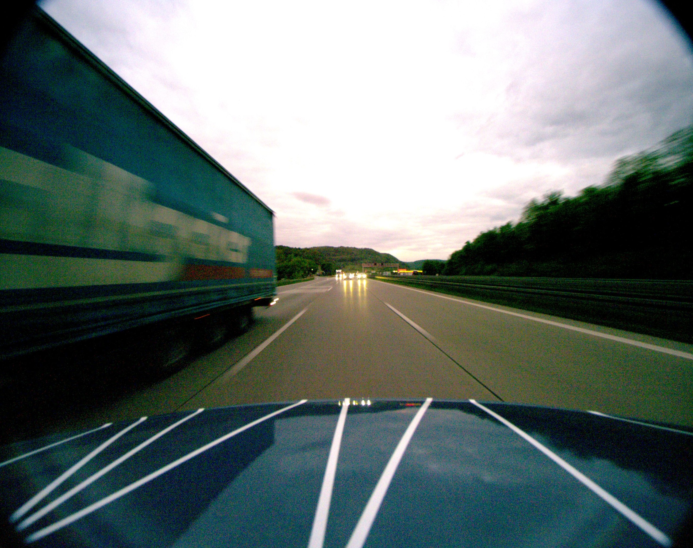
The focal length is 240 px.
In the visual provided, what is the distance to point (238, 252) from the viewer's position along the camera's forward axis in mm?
6263

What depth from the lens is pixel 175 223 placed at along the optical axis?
13.1 ft

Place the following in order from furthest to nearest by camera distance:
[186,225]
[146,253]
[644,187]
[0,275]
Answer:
[644,187]
[186,225]
[146,253]
[0,275]

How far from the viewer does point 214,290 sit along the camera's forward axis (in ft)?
16.7

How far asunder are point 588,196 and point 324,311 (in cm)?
5609

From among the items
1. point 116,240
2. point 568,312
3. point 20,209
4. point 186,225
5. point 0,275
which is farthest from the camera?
point 568,312

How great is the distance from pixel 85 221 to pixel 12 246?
698mm

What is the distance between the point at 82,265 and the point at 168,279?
1.24m

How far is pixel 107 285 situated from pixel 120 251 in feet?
1.47

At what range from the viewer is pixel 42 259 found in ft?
7.30

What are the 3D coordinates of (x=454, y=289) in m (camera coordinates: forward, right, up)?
(17.03, 7.43, -0.91)

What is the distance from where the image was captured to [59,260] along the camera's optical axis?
2.35 m

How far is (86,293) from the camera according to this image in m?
2.58

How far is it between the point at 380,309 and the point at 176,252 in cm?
811

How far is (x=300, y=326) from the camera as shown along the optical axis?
7.86 metres

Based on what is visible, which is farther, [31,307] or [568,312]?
[568,312]

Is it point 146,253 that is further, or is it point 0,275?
point 146,253

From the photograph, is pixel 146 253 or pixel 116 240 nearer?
pixel 116 240

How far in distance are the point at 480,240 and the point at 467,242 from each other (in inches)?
192

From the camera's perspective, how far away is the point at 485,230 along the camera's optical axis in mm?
70313

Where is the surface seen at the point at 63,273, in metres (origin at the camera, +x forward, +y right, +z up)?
(2.39, -2.79, 0.03)

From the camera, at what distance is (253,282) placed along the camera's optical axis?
7106 mm

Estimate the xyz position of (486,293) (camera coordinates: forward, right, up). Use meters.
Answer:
(12.30, 6.98, -0.84)
